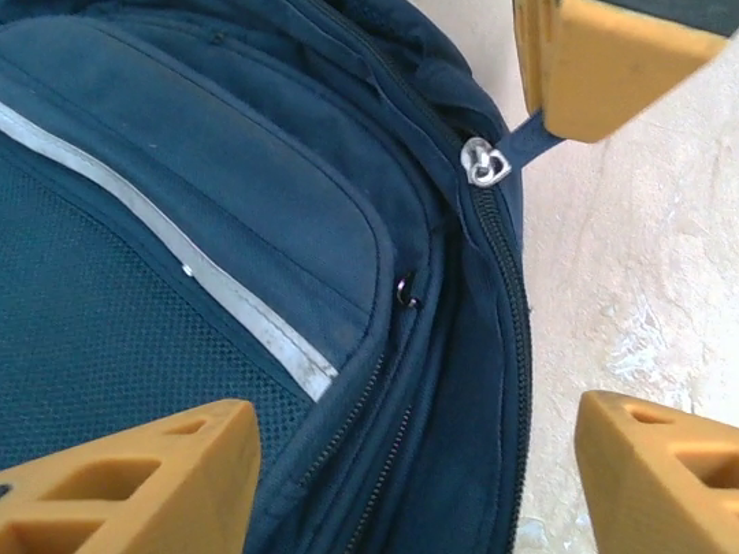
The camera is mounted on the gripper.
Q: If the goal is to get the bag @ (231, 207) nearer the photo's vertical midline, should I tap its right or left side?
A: Left
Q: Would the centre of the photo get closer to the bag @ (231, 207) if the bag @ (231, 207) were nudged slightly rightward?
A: Yes
